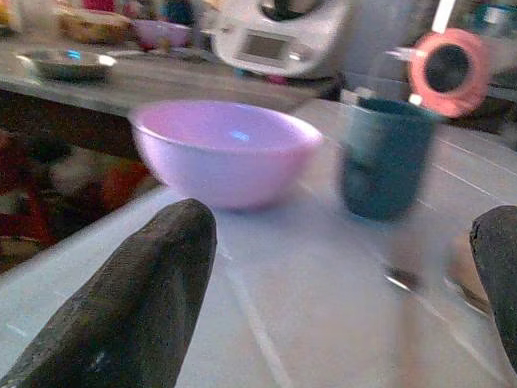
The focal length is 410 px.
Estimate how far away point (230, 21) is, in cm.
90.3
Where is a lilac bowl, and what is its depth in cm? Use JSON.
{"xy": [204, 158], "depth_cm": 26.1}
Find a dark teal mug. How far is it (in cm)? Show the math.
Pixel: (388, 138)
Edge pixels: (343, 146), (422, 172)
Apparent span = sqrt((422 - 343)^2 + (172 - 146)^2) = 83 px
Actual span ≈ 6.6 cm
Depth = focal length * actual span / apparent span = 410 * 6.6 / 83 = 32.6 cm
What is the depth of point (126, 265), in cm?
6.8
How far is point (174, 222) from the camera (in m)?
0.083
